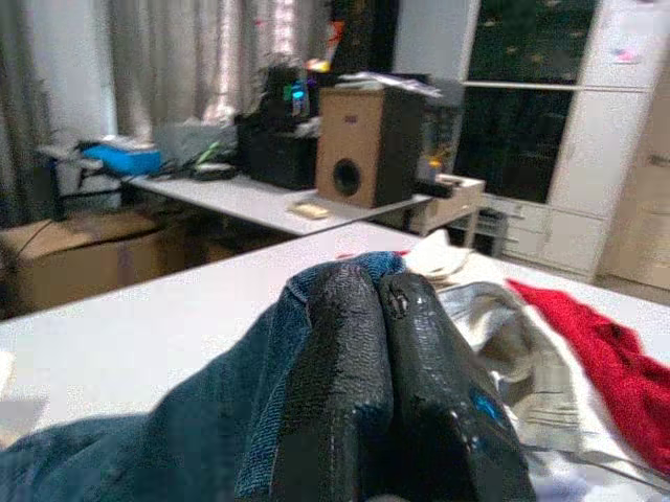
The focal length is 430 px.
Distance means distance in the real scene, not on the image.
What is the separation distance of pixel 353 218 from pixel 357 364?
1.078 meters

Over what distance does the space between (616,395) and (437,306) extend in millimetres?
443

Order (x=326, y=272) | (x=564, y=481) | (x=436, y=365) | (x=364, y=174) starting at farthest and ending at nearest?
(x=364, y=174) → (x=564, y=481) → (x=326, y=272) → (x=436, y=365)

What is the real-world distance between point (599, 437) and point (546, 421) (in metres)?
0.059

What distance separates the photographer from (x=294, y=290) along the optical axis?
11.2 centimetres

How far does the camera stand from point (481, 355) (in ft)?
1.389

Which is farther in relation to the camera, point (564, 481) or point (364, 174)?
point (364, 174)

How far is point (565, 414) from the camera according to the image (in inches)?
15.15

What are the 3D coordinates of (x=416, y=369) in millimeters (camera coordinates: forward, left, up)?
(62, -11, -17)

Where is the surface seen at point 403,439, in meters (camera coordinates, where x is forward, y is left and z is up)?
(0.059, -0.009, -0.026)

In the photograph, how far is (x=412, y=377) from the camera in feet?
0.200

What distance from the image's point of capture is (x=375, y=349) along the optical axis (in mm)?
65

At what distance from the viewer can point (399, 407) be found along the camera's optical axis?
60 millimetres

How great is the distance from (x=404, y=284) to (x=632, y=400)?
0.444 meters

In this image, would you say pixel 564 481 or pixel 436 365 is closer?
pixel 436 365

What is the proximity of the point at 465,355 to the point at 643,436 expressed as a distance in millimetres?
448

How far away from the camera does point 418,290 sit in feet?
0.261

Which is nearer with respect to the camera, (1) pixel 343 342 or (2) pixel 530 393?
(1) pixel 343 342

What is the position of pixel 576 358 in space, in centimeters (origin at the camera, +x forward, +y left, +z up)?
(46.9, -26.4, -11.9)

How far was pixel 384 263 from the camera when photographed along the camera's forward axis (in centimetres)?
10.9

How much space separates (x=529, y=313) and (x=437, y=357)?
15.13 inches

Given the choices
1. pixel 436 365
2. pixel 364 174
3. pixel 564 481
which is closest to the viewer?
pixel 436 365

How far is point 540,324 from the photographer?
0.408 m
